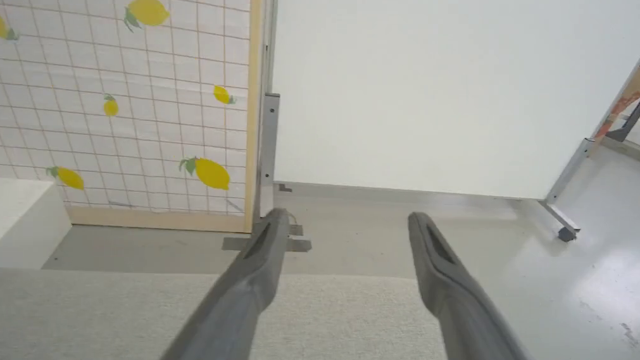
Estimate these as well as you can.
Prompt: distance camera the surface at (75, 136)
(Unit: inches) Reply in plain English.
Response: I'd say 28.3 inches.

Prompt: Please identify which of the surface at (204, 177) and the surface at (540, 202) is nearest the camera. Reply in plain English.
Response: The nearer one is the surface at (204, 177).

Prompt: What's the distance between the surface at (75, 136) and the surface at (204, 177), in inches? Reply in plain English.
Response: Roughly 11.4 inches in a straight line.

